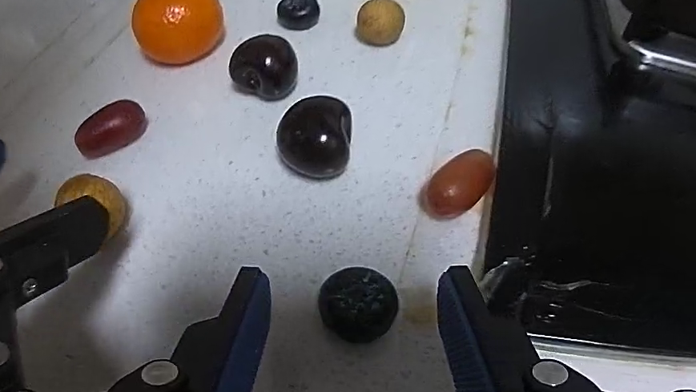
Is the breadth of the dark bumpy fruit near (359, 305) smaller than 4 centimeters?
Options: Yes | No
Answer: Yes
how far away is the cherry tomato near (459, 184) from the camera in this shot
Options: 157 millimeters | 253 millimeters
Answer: 157 millimeters
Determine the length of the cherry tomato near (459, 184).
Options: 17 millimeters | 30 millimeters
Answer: 30 millimeters
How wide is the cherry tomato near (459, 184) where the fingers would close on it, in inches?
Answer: 0.7 inches
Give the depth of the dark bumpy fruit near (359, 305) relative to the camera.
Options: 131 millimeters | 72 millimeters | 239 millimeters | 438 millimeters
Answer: 131 millimeters
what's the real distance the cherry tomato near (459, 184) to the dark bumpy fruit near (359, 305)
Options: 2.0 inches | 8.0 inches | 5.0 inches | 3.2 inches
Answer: 2.0 inches
